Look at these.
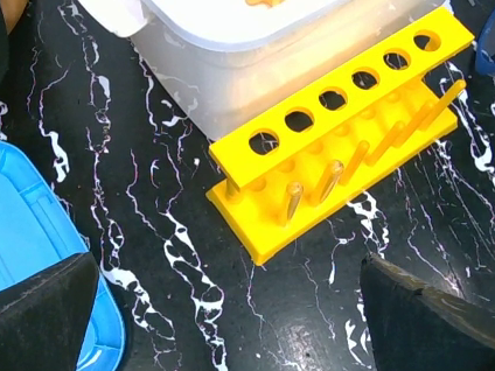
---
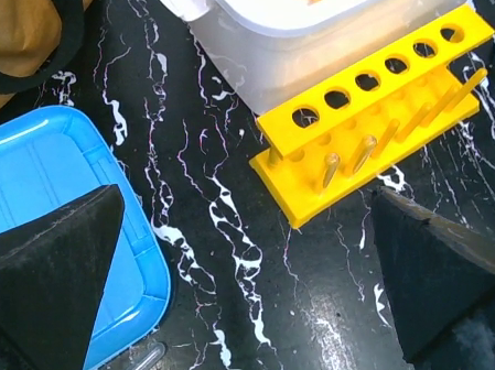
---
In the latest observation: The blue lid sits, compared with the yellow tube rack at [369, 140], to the left in the photo.
